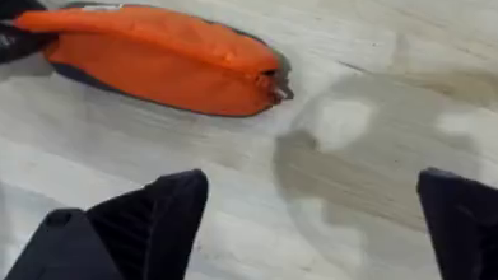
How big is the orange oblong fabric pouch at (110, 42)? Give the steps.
Physical size ≈ 22.3 cm
Opposite edges: (16, 18), (276, 85)
Apparent size = √((276 - 16)² + (85 - 18)²) = 268 px
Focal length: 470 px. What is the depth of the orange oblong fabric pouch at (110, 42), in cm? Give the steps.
Distance from the camera = focal length × physical size / apparent size = 470 × 22.3 / 268 = 39.1 cm
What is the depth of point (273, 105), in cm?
44.7
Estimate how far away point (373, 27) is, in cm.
45.5
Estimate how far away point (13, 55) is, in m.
0.394
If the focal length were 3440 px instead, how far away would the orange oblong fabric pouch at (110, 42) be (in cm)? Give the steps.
Distance from the camera = focal length × physical size / apparent size = 3440 × 22.3 / 268 = 286.2 cm
